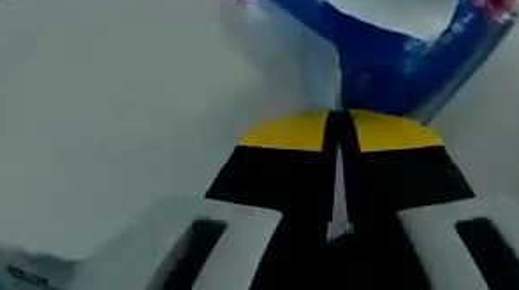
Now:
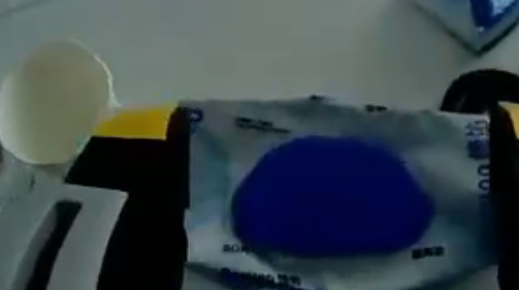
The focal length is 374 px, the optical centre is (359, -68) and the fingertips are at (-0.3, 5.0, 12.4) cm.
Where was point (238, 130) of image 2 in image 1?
[16, 283]
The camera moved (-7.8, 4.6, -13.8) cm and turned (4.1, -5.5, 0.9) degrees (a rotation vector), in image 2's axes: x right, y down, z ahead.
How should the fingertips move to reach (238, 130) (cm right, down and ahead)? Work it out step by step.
In image 1: (16, 283)
Lens distortion: too large to triangulate
Depth by eye ~ 20.3 cm
Right of the camera ~ -7.6 cm
Down from the camera ~ 12.5 cm
Offset = (right, down, depth) - fingertips = (-7.6, 12.5, 20.3) - (-0.3, 5.0, 12.4) = (-7.3, 7.5, 7.9) cm
Is that point where the fingertips would close? no
